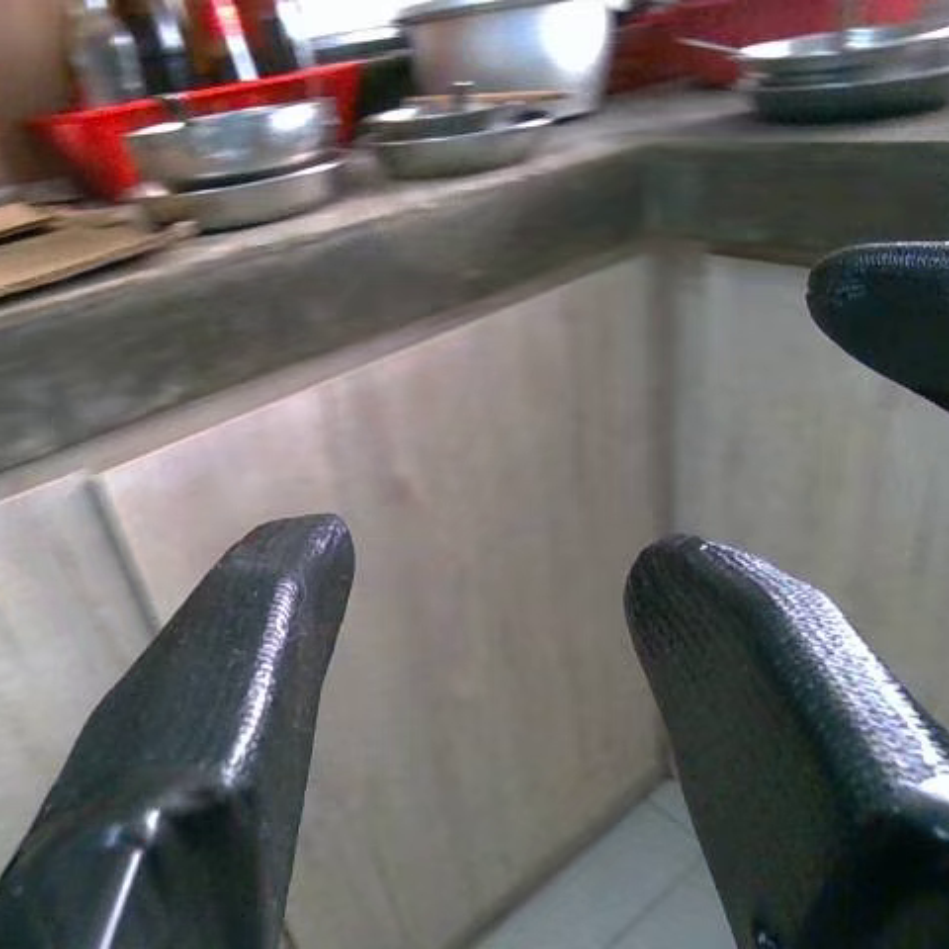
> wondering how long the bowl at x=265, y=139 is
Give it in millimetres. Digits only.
139
